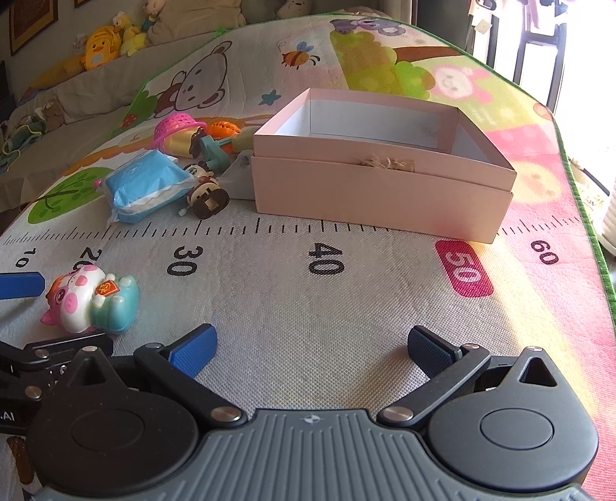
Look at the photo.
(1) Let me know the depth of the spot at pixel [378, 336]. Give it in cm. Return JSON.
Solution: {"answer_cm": 15.3}
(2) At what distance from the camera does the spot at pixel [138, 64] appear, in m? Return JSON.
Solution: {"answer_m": 0.999}
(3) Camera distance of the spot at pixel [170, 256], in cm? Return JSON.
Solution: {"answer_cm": 20.3}
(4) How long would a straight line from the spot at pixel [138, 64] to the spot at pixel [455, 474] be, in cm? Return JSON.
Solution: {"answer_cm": 157.7}
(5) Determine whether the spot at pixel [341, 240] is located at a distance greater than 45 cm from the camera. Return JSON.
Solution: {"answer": false}
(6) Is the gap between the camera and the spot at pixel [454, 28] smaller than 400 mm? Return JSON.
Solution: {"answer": false}
